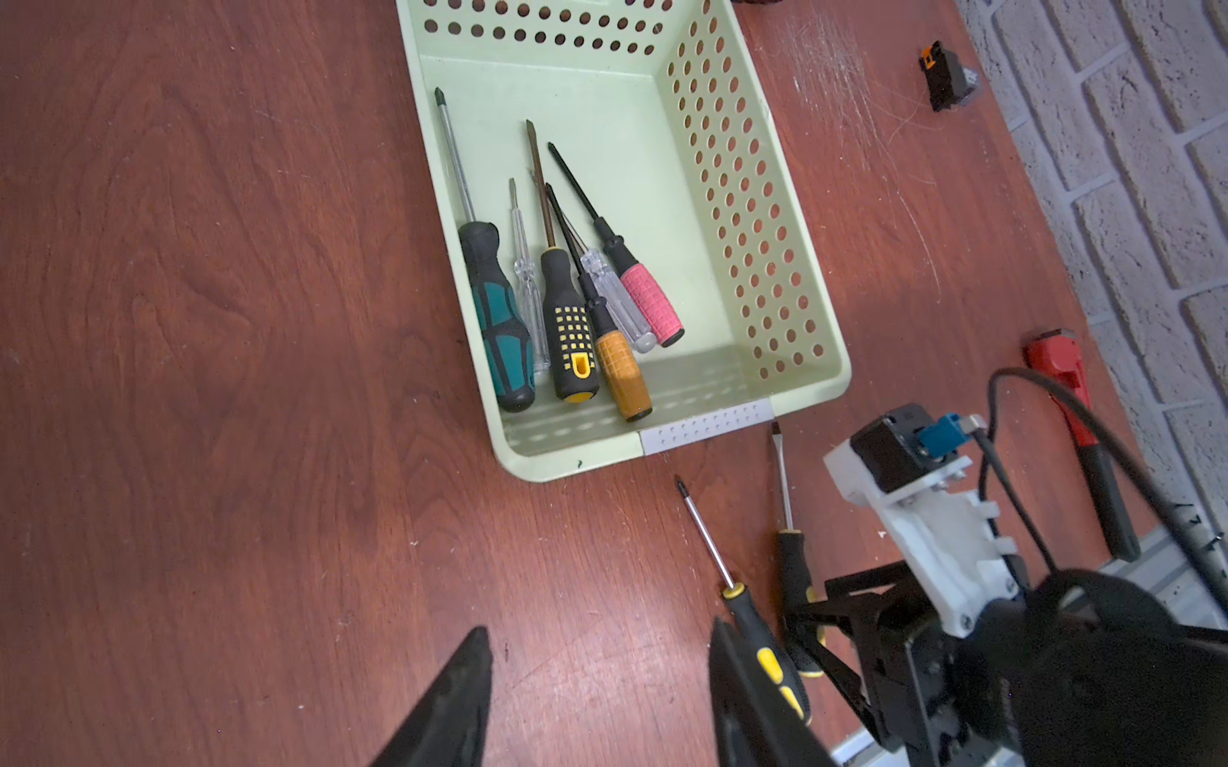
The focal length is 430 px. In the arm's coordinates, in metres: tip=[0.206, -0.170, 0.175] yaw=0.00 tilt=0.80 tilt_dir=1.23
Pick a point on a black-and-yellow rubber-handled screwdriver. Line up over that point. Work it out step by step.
Black-and-yellow rubber-handled screwdriver: pixel (799, 595)
Going straight down, the gripper lands at: (513, 562)
Offset right in the picture ~ 0.184 m
Offset up in the picture ~ -0.023 m
Picture right, in the arm's axes = (cos(yaw), sin(yaw)) = (cos(0.00), sin(0.00)) = (1.000, 0.000)
Picture up, in the arm's axes = (-sin(yaw), cos(yaw)) = (0.000, 1.000)
Move = offset right * picture right + offset up * picture up = 0.184 * (1.000, 0.000) + (-0.023) * (0.000, 1.000) = (0.184, -0.023) m
New position = tip + move = (0.206, -0.170) + (0.184, -0.023) = (0.390, -0.193) m
Distance to move = sqrt(0.184**2 + (-0.023)**2) = 0.185 m
Already lined up (within 0.02 m)? 0.185 >= 0.02, so no
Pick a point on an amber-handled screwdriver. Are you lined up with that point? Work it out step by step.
Amber-handled screwdriver: pixel (629, 390)
Going straight down, the gripper lands at: (513, 562)
Offset right in the picture ~ 0.064 m
Offset up in the picture ~ 0.096 m
Picture right, in the arm's axes = (cos(yaw), sin(yaw)) = (cos(0.00), sin(0.00)) = (1.000, 0.000)
Picture up, in the arm's axes = (-sin(yaw), cos(yaw)) = (0.000, 1.000)
Move = offset right * picture right + offset up * picture up = 0.064 * (1.000, 0.000) + 0.096 * (0.000, 1.000) = (0.064, 0.096) m
New position = tip + move = (0.206, -0.170) + (0.064, 0.096) = (0.270, -0.074) m
Distance to move = sqrt(0.064**2 + 0.096**2) = 0.115 m
Lined up (within 0.02 m)? 0.115 >= 0.02, so no
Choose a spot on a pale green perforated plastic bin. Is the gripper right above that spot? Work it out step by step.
Pale green perforated plastic bin: pixel (633, 84)
Going straight down, the gripper lands at: (513, 562)
Offset right in the picture ~ 0.076 m
Offset up in the picture ~ 0.344 m
Picture right, in the arm's axes = (cos(yaw), sin(yaw)) = (cos(0.00), sin(0.00)) = (1.000, 0.000)
Picture up, in the arm's axes = (-sin(yaw), cos(yaw)) = (0.000, 1.000)
Move = offset right * picture right + offset up * picture up = 0.076 * (1.000, 0.000) + 0.344 * (0.000, 1.000) = (0.076, 0.344) m
New position = tip + move = (0.206, -0.170) + (0.076, 0.344) = (0.282, 0.174) m
Distance to move = sqrt(0.076**2 + 0.344**2) = 0.352 m
Lined up (within 0.02 m)? 0.352 >= 0.02, so no
